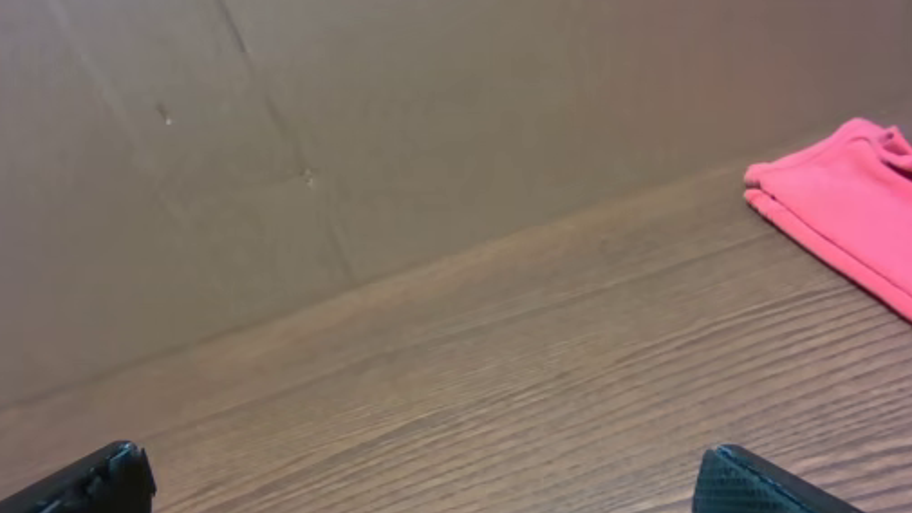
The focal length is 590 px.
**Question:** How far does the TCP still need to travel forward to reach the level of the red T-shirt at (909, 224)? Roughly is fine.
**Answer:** It's 28 centimetres.

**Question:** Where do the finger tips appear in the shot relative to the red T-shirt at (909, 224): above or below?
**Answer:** In the shot, the finger tips are below the red T-shirt at (909, 224).

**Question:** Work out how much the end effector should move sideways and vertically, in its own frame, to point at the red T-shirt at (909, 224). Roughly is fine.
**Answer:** Move 31 centimetres to the right and 6 centimetres down.

